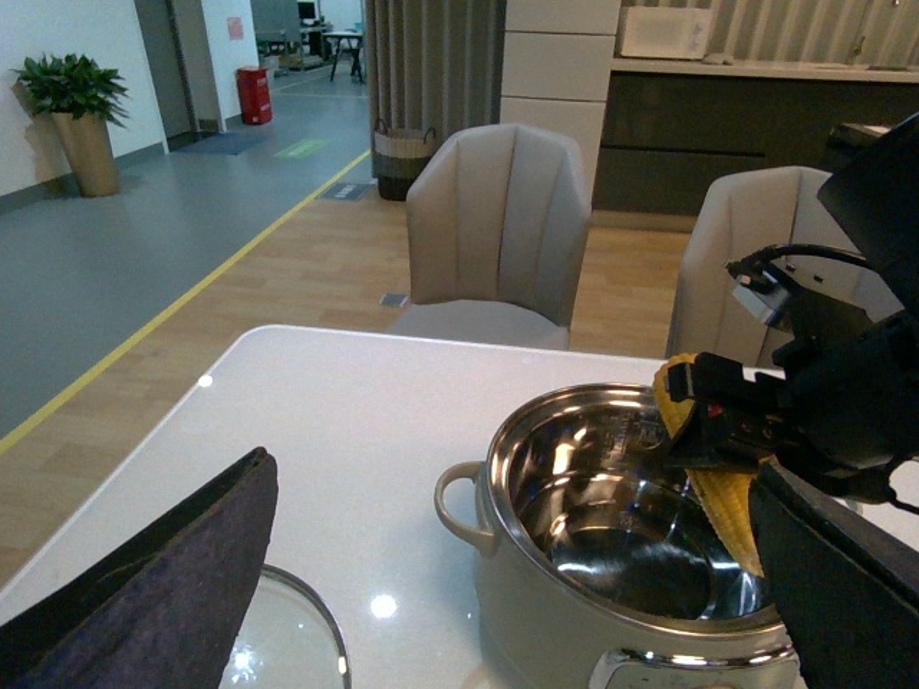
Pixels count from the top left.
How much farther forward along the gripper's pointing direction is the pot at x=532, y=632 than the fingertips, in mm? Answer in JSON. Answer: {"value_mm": 149}
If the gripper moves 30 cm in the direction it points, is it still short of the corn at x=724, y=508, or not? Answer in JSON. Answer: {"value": false}
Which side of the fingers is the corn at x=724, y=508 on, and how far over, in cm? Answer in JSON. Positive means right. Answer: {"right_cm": 12.8}
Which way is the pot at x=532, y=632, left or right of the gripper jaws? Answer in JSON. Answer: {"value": "right"}
